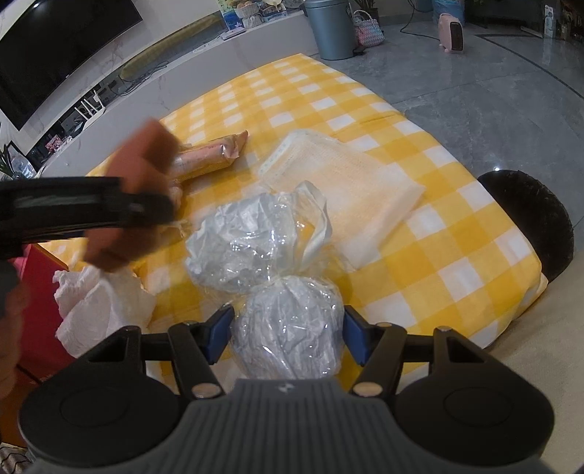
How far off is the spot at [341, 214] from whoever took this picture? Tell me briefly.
Looking through the camera, the spot at [341, 214] is about 0.22 m away.
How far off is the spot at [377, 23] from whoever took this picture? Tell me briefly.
Looking through the camera, the spot at [377, 23] is about 1.23 m away.
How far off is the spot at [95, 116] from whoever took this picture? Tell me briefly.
Looking through the camera, the spot at [95, 116] is about 1.30 m away.
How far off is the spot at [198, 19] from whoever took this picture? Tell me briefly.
Looking through the camera, the spot at [198, 19] is about 1.21 m away.
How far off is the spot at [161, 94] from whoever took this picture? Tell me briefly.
Looking through the camera, the spot at [161, 94] is about 1.31 m away.
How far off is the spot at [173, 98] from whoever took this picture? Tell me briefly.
Looking through the camera, the spot at [173, 98] is about 1.36 m away.
